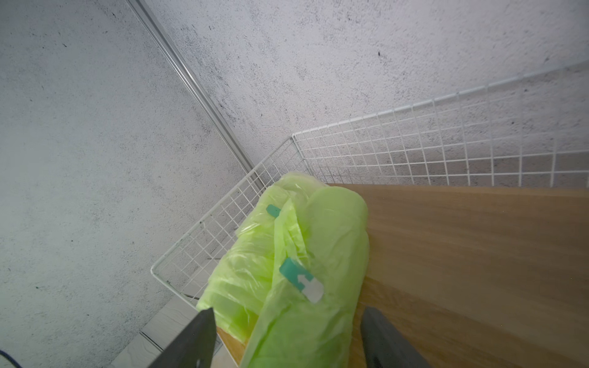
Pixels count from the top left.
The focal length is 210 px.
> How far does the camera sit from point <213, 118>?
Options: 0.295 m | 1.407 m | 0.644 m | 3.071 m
0.644 m
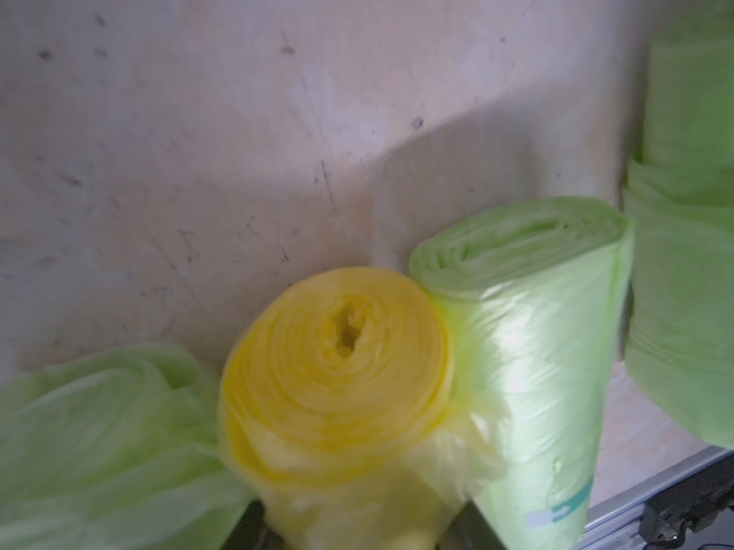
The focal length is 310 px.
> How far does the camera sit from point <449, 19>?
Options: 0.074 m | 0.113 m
0.074 m
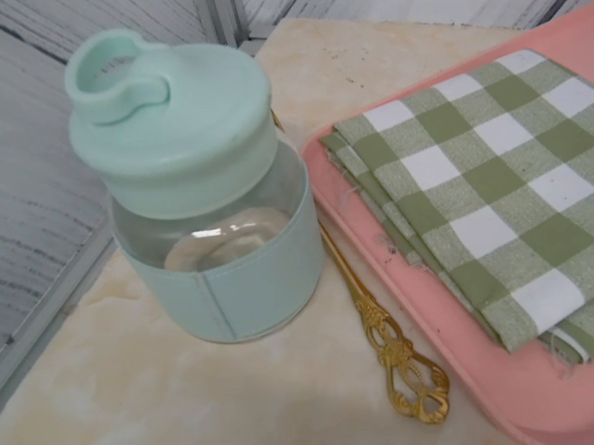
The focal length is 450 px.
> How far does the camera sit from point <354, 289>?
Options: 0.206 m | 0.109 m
0.206 m
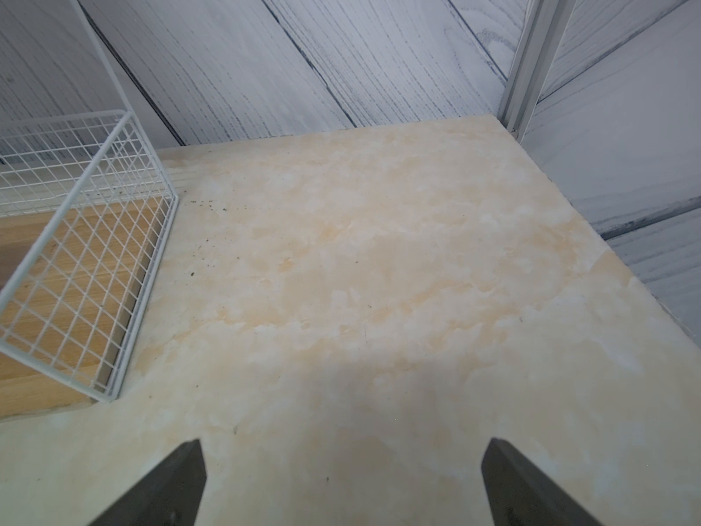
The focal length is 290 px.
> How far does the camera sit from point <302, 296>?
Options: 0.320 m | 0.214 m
0.214 m
